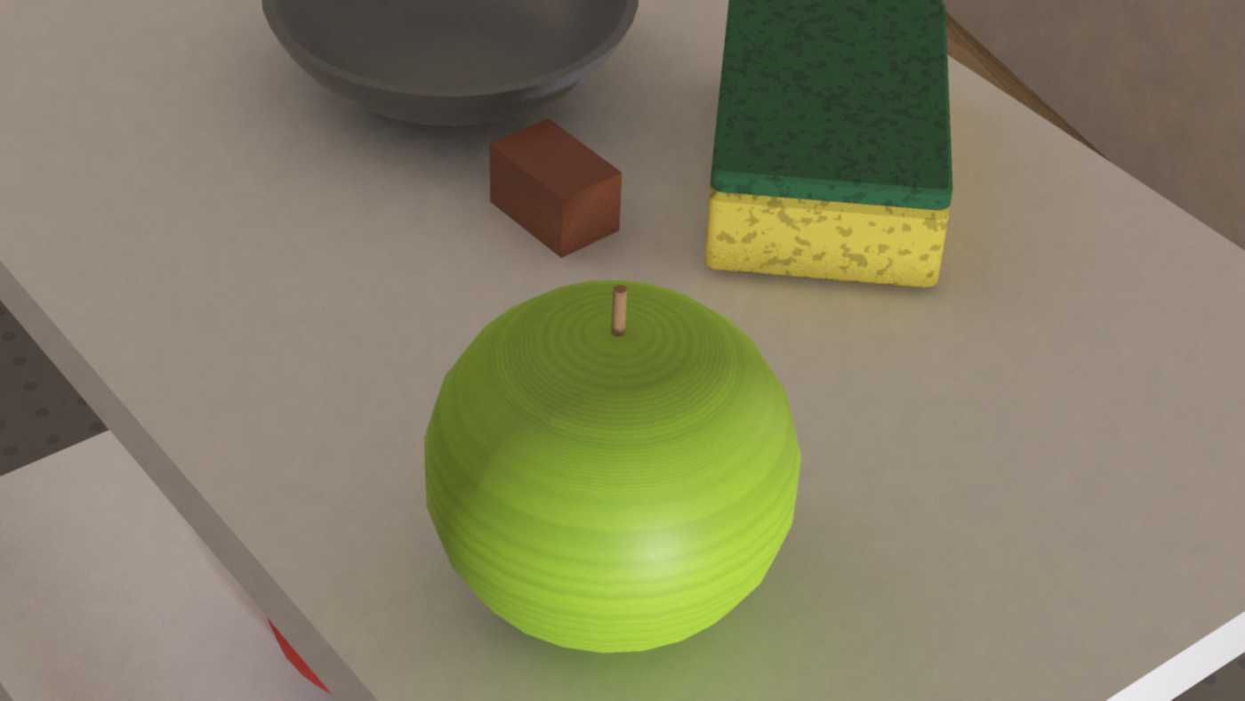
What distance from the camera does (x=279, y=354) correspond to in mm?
499

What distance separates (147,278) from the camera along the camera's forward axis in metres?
0.517

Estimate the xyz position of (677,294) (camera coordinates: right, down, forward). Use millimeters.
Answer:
(10, -11, 422)

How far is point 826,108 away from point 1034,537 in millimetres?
123

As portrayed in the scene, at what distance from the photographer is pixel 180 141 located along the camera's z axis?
55.9 cm

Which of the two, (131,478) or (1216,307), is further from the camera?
(131,478)

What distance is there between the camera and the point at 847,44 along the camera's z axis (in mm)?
551

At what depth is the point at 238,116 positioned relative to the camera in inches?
22.41

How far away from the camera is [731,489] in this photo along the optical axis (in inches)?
15.68

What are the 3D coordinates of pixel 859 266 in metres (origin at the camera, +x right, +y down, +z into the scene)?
(0.056, -0.020, 0.521)

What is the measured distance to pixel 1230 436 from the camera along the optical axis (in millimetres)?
490

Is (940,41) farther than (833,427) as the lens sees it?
Yes

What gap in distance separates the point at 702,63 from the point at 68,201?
0.171 metres

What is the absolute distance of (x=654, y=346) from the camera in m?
0.403

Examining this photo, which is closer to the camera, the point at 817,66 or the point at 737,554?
the point at 737,554

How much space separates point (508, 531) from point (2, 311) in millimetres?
1211

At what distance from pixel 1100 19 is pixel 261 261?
253.5 centimetres
